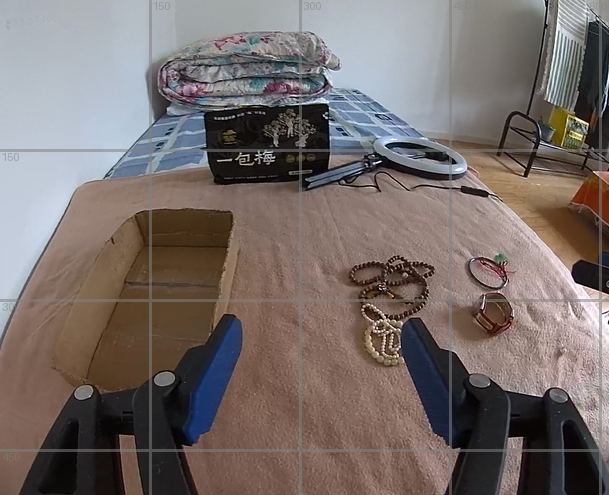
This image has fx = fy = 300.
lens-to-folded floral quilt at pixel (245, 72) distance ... 1.023 m
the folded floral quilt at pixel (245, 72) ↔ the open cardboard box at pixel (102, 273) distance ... 1.020 m
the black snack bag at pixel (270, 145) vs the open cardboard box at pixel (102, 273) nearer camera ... The open cardboard box
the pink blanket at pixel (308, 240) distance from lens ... 0.443 m
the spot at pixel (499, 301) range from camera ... 0.336 m
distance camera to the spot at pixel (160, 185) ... 0.566 m
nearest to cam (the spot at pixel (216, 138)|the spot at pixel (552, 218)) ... The spot at pixel (216, 138)
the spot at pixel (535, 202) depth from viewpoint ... 1.247 m
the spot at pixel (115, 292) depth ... 0.332 m
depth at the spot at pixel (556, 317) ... 0.313 m
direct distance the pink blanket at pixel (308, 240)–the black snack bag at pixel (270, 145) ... 0.218 m
